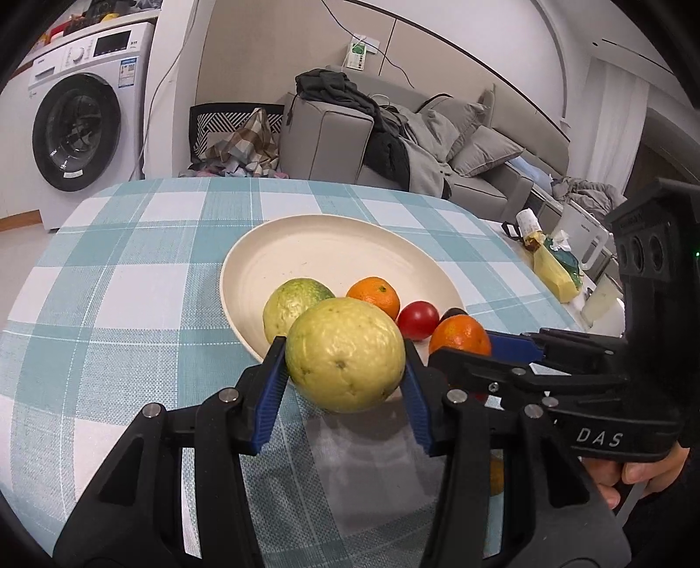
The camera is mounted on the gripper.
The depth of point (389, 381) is 0.09 meters.
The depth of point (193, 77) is 0.87 meters.
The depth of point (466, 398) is 0.07 meters.
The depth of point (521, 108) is 1.60 meters.
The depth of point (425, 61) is 1.28 meters.
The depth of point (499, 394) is 0.10 meters.
